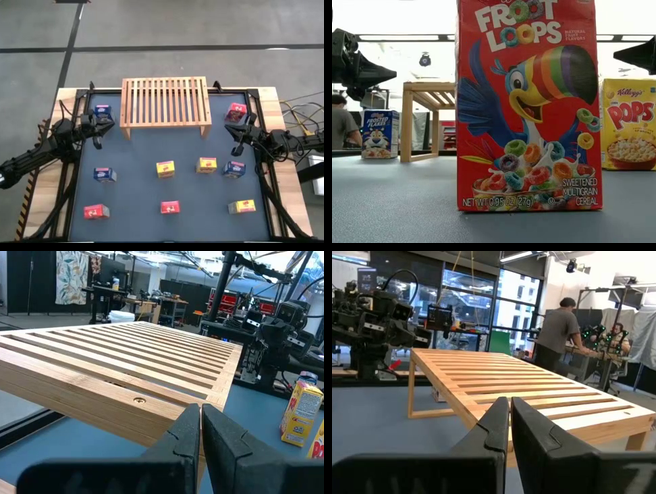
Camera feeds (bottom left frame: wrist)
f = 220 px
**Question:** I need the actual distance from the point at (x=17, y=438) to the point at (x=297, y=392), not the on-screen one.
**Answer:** 51.3 cm

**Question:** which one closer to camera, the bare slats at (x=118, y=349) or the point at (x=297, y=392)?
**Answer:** the bare slats at (x=118, y=349)

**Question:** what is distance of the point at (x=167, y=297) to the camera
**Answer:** 594.2 cm

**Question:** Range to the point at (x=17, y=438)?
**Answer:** 34.1 cm

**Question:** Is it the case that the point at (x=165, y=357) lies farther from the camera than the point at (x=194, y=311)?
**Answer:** nope

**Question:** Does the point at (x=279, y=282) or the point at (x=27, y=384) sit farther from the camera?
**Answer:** the point at (x=279, y=282)

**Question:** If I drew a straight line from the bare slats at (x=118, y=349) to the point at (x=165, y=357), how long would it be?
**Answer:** 5.7 cm

